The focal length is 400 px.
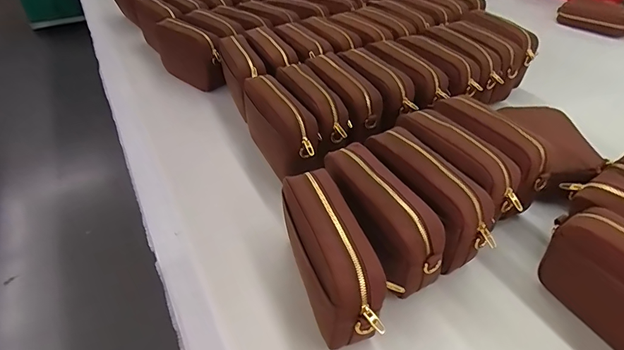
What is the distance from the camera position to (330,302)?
0.388 meters

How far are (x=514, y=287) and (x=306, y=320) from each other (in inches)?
10.37

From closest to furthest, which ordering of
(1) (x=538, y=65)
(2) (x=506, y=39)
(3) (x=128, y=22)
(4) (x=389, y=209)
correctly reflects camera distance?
(4) (x=389, y=209)
(2) (x=506, y=39)
(1) (x=538, y=65)
(3) (x=128, y=22)

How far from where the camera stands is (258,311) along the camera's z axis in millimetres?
493

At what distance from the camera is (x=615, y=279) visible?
417 millimetres

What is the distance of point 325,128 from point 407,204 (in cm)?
21.4

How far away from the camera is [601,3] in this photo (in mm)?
1044

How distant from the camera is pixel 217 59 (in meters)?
0.857

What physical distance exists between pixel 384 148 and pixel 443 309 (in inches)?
8.31

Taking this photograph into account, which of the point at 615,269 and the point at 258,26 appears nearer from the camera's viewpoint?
the point at 615,269

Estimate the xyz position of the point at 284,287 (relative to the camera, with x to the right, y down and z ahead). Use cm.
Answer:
(-3.5, 14.4, 51.1)

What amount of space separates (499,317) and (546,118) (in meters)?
0.390

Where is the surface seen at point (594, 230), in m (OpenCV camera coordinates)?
(0.299, 0.059, 0.424)

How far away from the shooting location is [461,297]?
1.581 feet

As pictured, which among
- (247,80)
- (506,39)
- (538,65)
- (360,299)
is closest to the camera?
(360,299)

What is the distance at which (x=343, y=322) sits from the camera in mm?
389

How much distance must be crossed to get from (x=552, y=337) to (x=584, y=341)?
0.128 feet

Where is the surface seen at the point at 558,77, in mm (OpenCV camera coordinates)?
(534, -211, 865)

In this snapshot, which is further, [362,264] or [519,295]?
[519,295]

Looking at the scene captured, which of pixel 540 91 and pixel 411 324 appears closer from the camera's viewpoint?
pixel 411 324

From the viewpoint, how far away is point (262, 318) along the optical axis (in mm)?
487

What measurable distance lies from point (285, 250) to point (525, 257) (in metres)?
0.326

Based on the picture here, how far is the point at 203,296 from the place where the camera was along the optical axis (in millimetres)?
509
